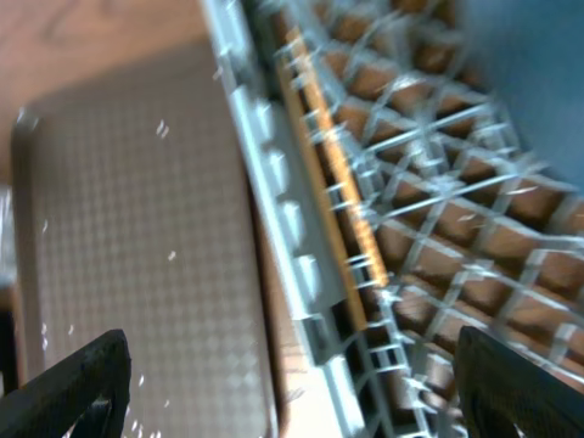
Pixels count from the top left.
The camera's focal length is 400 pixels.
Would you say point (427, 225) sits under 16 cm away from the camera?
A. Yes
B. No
B
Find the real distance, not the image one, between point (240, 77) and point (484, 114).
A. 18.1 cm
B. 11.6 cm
A
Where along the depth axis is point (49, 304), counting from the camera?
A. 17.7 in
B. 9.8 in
A
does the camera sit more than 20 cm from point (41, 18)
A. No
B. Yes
B
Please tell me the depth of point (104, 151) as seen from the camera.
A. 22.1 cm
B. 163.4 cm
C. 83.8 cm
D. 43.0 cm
D
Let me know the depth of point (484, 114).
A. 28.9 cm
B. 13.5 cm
A
